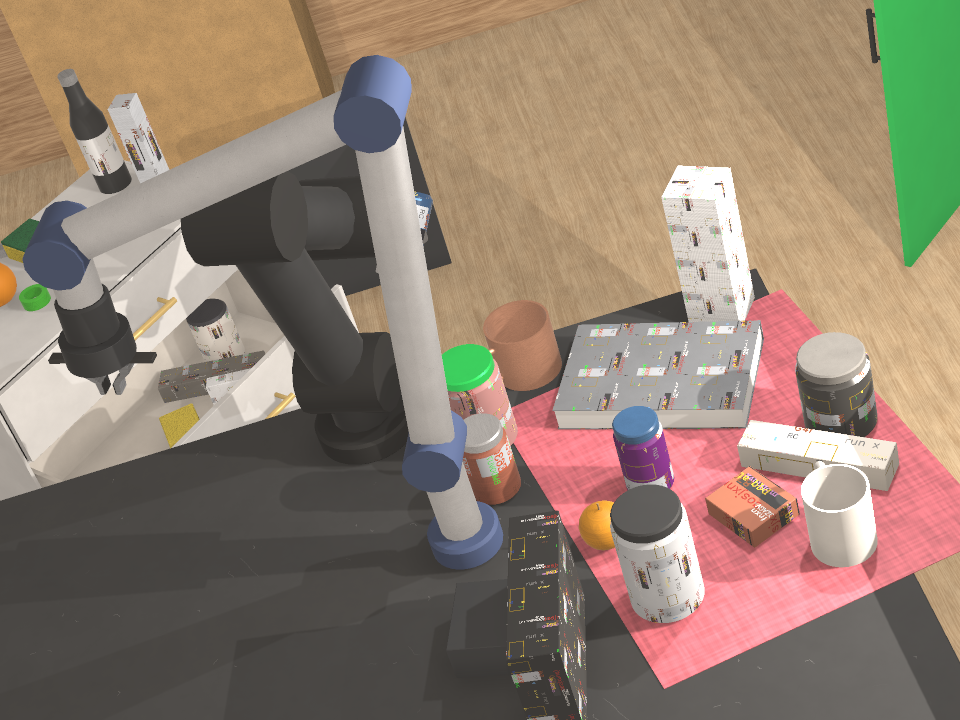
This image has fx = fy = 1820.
**Question:** How far does the camera sit from the box at (708,244)?
**Answer:** about 2.36 metres

**Question:** How far away from the viewer does the surface at (758,429) sit?
**Answer:** about 2.24 metres

**Question:** Tell me how far it is between the box at (708,244) and the jar at (642,448).
**Answer:** about 0.33 metres

**Question:** What depth would a depth sensor at the camera report for the jar at (642,448)?
**Answer:** about 2.18 metres

